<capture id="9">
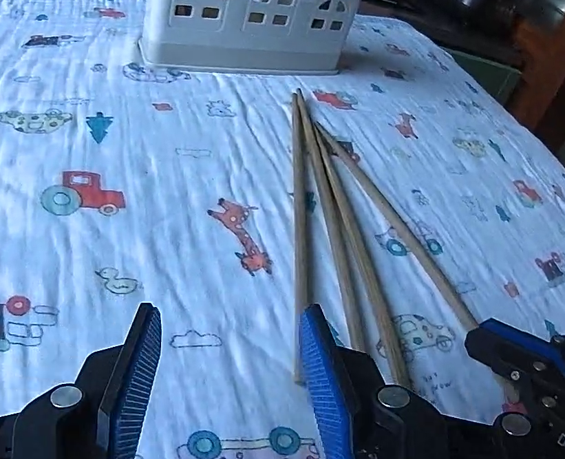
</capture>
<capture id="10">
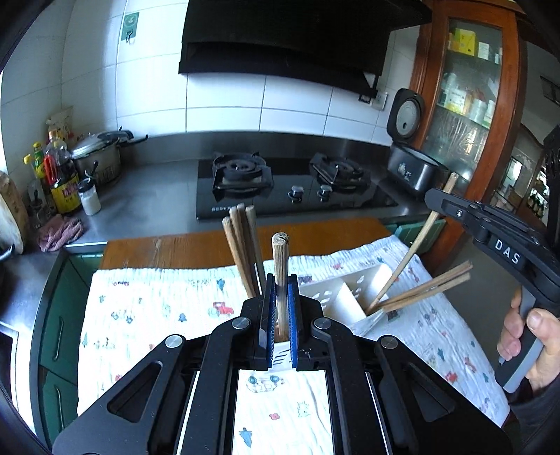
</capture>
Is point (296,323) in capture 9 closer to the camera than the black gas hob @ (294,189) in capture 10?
Yes.
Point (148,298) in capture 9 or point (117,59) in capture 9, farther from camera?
point (117,59) in capture 9
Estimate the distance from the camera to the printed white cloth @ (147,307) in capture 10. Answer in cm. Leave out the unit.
30.8
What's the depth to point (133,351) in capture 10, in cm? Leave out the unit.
23.9
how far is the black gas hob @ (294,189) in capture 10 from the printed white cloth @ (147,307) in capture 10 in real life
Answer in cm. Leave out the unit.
53.5
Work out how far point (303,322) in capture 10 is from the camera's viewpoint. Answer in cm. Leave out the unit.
8.3
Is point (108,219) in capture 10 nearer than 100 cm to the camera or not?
Yes.
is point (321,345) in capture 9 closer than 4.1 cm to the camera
No.
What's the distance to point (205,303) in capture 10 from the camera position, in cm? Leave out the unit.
34.3
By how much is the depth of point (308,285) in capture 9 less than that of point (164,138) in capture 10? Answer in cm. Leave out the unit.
53.8
